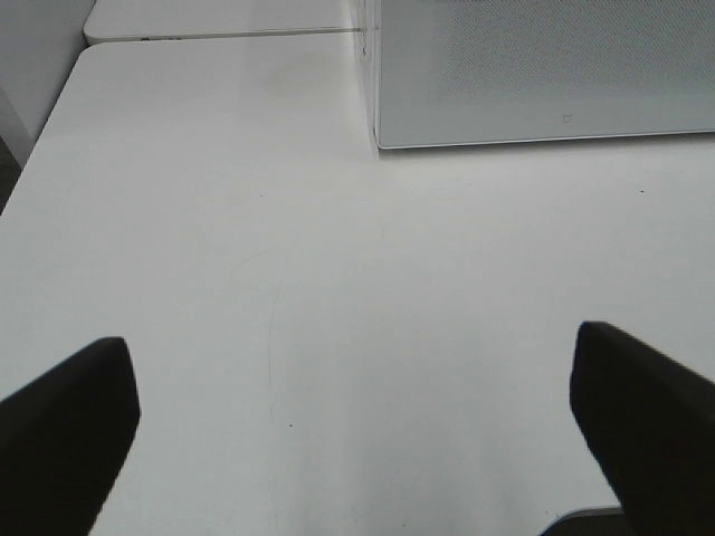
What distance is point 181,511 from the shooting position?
339 mm

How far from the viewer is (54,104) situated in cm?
64.2

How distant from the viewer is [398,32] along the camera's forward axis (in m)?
0.443

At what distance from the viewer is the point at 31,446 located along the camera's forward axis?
0.280ft

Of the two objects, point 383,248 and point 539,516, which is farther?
point 383,248

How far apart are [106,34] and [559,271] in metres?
0.637

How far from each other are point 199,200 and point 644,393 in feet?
1.544

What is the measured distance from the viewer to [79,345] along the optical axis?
1.375 feet

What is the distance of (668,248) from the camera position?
0.462m

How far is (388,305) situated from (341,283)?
0.044 meters

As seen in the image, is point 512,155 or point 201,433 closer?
point 201,433

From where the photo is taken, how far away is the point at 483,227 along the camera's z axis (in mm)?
484

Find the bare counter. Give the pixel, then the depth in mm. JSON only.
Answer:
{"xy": [222, 222], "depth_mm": 499}

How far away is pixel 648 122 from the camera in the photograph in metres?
0.529

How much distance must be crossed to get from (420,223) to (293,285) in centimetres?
12.7

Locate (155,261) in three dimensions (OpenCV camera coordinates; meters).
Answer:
(-0.170, 0.016, 0.471)

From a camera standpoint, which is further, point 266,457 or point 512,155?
point 512,155

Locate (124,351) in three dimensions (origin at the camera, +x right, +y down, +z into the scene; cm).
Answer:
(-4.8, 2.2, 11.5)
